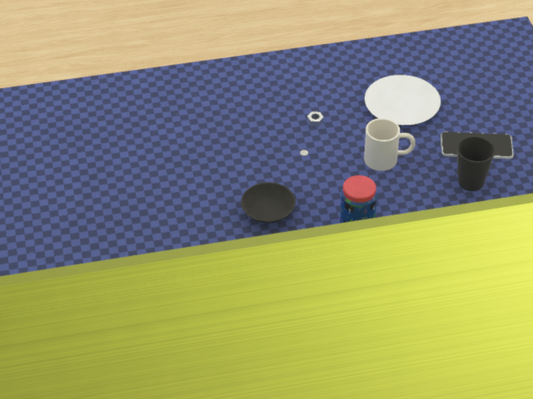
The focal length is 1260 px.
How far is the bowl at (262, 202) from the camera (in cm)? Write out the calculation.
Physical size ≈ 11.6 cm
Endpoints: (241, 202), (295, 202)
Apparent size = 295 − 241 = 54 px
Distance = focal length × physical size / apparent size = 1260 × 11.6 / 54 = 270.7 cm
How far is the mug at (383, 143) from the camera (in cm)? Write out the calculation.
Physical size ≈ 10.7 cm
Endpoints: (365, 162), (399, 128)
Apparent size = √((399 − 365)² + (162 − 128)²) = 48 px
Distance = focal length × physical size / apparent size = 1260 × 10.7 / 48 = 280.9 cm
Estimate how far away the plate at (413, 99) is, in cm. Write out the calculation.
Physical size ≈ 17.4 cm
Endpoints: (365, 99), (440, 99)
Apparent size = 440 − 365 = 75 px
Distance = focal length × physical size / apparent size = 1260 × 17.4 / 75 = 292.3 cm
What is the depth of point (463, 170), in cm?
270.7
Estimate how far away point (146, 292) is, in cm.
194.0
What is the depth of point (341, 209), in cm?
261.0
